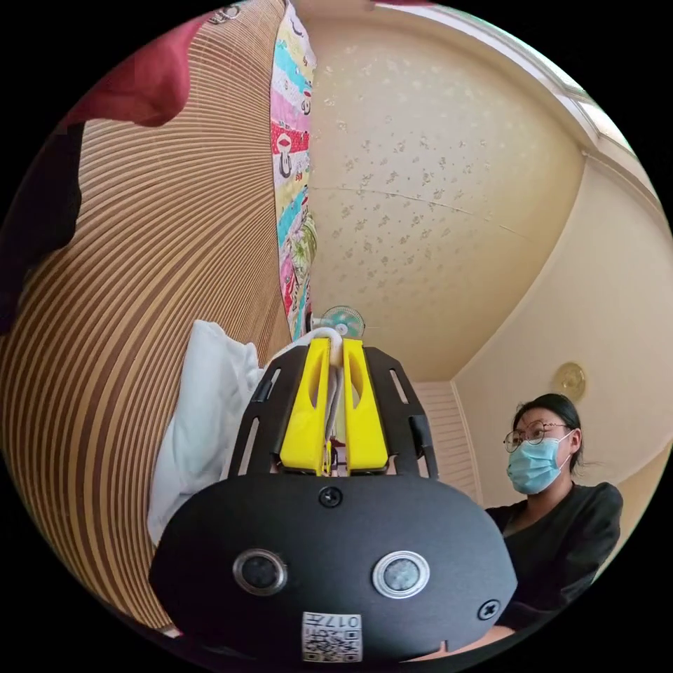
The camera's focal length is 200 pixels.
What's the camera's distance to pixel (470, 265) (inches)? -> 60.0 in
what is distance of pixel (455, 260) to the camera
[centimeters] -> 149.6 cm
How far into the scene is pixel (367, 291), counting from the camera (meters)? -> 1.793 m
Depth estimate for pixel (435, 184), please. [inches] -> 39.8 in
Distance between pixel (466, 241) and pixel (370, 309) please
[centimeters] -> 111.3 cm
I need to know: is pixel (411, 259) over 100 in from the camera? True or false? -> false
